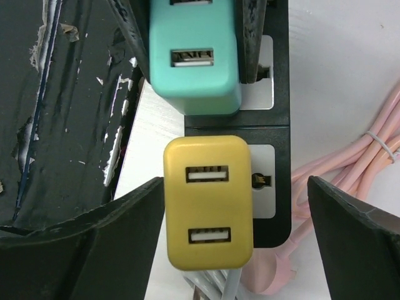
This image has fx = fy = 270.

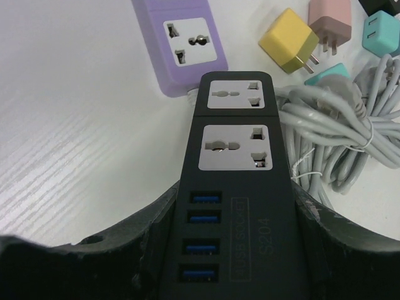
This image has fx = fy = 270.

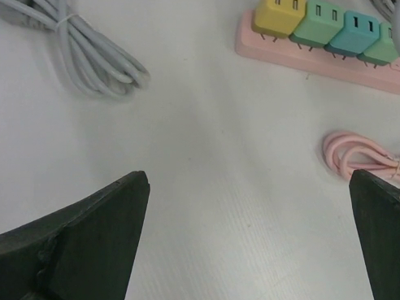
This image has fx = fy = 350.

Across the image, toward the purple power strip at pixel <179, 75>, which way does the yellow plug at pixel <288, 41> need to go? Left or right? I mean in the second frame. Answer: Left
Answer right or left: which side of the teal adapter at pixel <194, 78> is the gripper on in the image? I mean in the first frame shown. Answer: Right
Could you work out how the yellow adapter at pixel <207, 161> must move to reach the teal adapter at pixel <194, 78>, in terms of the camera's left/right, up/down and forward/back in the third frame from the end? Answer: 0.1 inches left; 0.9 inches up; 0.2 inches back
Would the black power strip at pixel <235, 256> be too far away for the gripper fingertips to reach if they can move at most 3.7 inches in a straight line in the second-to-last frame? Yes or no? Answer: No
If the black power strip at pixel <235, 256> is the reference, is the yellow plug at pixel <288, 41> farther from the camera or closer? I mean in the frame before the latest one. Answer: Farther
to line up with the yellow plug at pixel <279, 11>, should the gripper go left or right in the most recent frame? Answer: Right
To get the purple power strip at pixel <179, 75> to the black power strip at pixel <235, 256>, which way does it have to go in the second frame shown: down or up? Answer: Down
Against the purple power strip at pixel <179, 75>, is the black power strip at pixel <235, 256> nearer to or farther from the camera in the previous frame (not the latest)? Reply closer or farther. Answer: Closer
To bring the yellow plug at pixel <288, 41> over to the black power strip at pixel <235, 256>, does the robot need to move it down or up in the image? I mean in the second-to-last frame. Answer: Down
